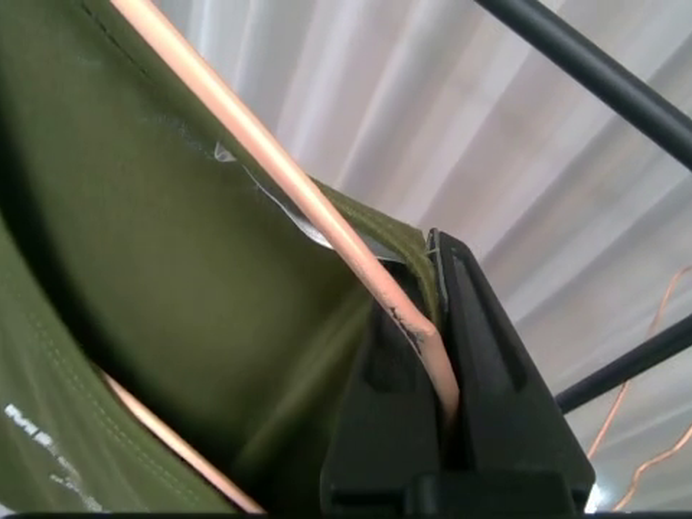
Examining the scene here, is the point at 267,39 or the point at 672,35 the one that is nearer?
the point at 672,35

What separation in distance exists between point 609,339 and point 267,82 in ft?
3.78

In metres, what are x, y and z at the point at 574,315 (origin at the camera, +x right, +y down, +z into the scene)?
(0.576, 0.140, 1.138)

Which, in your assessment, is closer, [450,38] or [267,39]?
[450,38]

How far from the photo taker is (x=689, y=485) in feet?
3.71

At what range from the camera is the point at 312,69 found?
1.25 meters

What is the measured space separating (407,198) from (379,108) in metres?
0.24

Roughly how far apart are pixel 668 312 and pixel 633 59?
560 mm

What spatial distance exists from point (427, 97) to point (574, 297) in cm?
60.3

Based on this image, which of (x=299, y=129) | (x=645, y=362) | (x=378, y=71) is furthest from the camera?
(x=299, y=129)

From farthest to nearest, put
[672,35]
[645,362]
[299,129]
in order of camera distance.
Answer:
[299,129]
[672,35]
[645,362]

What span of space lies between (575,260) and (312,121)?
796 mm

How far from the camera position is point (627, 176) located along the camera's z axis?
909 millimetres

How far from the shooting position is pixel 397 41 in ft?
3.49

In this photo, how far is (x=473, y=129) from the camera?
1054 mm

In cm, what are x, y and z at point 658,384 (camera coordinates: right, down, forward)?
(76.8, 30.8, 108.8)

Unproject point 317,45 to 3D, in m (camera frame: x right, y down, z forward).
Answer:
(-0.070, -0.545, 1.200)

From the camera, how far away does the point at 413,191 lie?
1245 mm

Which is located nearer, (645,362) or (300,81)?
(645,362)

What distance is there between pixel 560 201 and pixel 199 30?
3.658 feet

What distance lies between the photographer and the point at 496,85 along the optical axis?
97.5 centimetres

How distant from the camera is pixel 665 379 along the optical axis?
107.0cm

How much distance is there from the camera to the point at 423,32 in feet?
3.33
